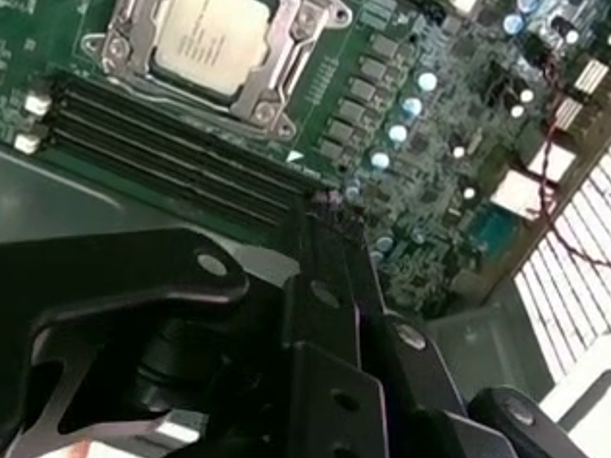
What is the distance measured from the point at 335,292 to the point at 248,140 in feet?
0.78

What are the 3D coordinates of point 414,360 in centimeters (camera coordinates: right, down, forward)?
(1.7, 2.1, 11.9)

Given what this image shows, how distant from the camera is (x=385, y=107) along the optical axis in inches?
13.64

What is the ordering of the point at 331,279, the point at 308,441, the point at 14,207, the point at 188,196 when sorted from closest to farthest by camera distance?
the point at 308,441 < the point at 331,279 < the point at 14,207 < the point at 188,196

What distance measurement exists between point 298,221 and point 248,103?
20.1 cm

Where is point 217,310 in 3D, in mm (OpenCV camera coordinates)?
(-12, 11, 107)

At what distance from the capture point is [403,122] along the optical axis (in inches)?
13.77

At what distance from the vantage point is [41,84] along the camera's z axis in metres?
0.33

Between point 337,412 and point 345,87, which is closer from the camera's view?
point 337,412

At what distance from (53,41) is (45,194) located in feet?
0.22

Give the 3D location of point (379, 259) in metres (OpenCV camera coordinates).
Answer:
(0.036, 0.015, 0.376)

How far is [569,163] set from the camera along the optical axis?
330 millimetres

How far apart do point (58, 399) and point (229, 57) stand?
255 millimetres

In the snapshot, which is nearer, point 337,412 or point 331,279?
point 337,412

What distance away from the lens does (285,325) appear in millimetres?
110

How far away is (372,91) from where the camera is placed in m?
0.34

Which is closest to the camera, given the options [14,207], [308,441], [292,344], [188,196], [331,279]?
[308,441]

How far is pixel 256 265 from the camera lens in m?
0.13

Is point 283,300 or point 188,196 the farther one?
point 188,196

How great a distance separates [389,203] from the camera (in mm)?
370

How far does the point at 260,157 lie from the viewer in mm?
357

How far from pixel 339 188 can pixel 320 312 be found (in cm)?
25.2

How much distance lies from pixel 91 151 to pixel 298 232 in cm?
23.6
